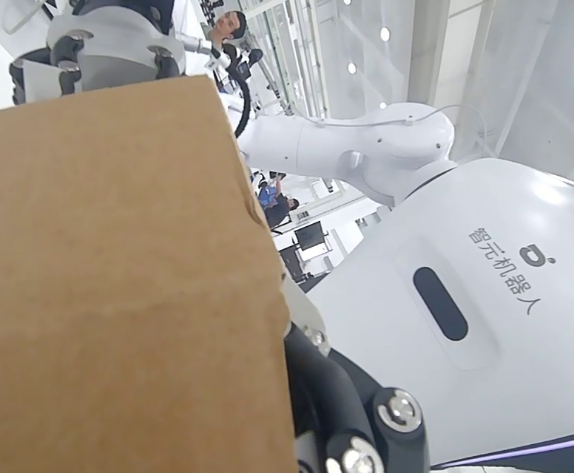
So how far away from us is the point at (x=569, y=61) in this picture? Looks like 13.3 feet.
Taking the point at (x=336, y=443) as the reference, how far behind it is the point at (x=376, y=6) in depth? It's 17.9 feet deeper.
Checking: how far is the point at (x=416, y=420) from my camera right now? I'd estimate 0.3 feet.
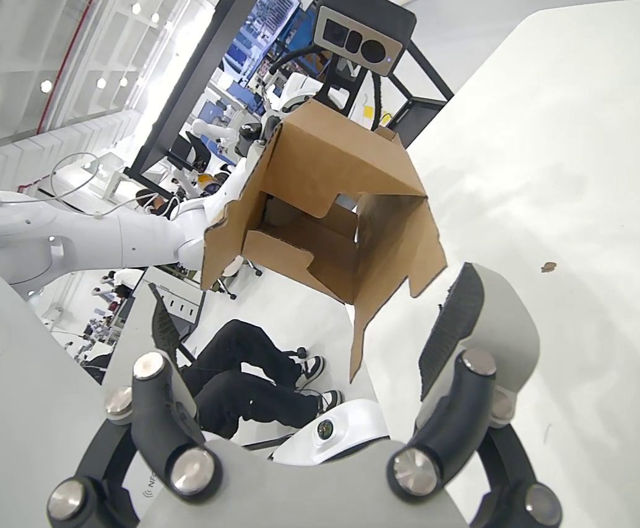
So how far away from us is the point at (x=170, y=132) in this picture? Looks like 3.1 feet.
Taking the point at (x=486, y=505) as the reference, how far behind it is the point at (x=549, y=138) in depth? It's 1.0 feet deeper.
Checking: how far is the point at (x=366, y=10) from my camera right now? I'd estimate 0.6 feet.
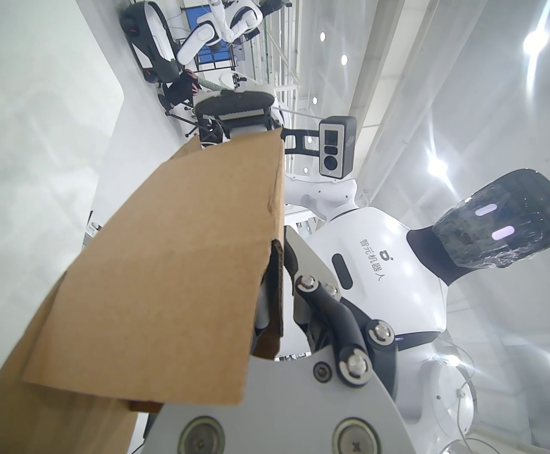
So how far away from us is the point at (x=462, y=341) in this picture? Looks like 12.4 feet.
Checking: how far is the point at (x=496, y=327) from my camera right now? I'd estimate 10.2 feet.
